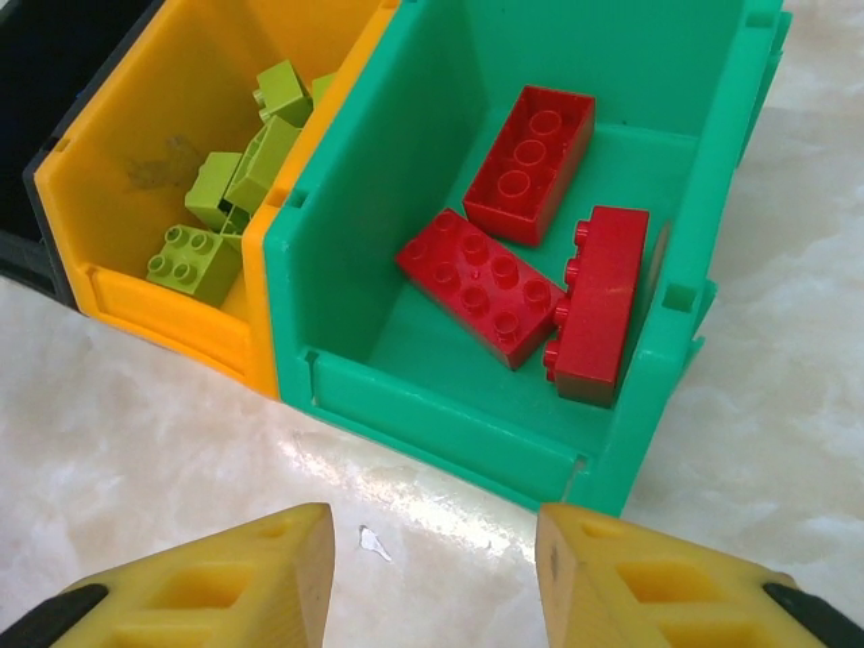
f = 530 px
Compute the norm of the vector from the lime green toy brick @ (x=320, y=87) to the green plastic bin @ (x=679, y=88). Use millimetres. 158 millimeters.
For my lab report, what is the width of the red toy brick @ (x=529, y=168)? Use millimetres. 35 millimeters.
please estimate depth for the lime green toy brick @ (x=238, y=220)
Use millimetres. 246 millimeters.
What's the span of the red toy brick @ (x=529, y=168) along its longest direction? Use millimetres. 66 millimeters.
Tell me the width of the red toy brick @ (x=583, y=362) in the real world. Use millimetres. 20 millimeters.
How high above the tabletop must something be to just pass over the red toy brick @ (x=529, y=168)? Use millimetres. 27 millimeters.
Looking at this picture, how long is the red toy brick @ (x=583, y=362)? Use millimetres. 68 millimeters.
